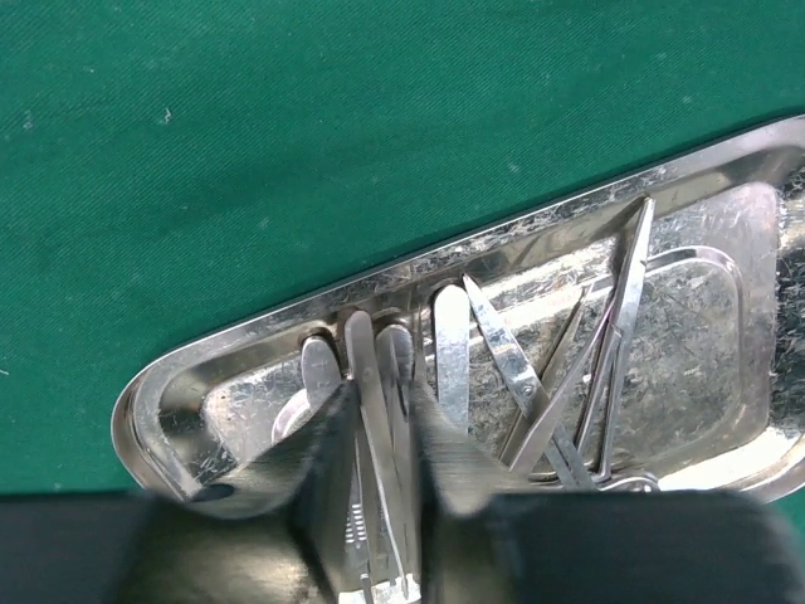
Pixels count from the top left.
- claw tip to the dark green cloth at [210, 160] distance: 8cm
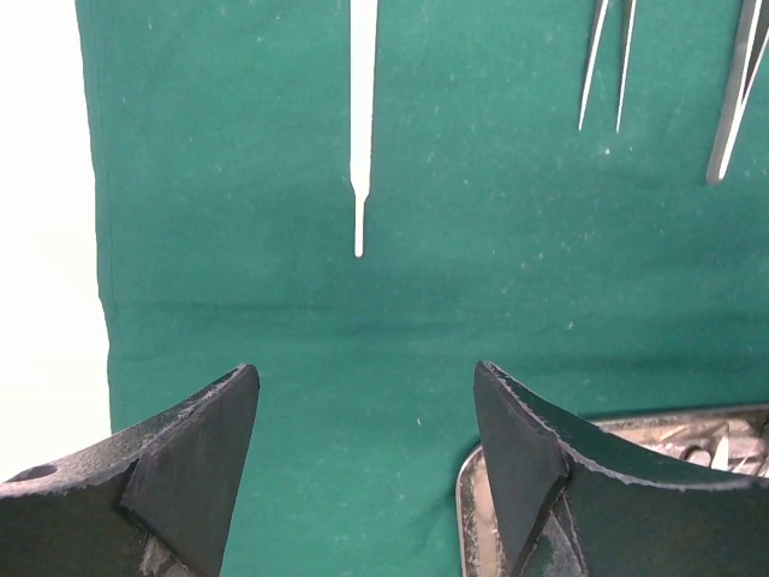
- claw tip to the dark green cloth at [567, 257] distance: 13cm
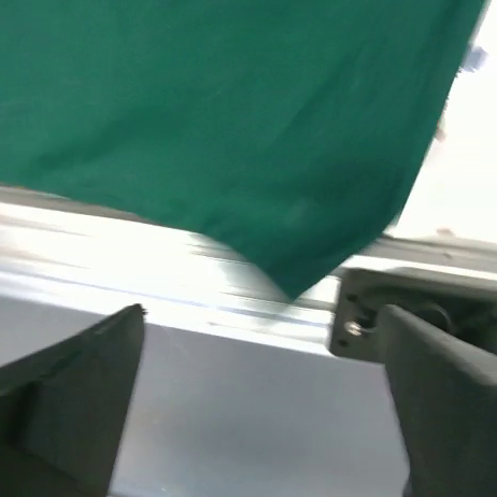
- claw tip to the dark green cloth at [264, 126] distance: 11cm
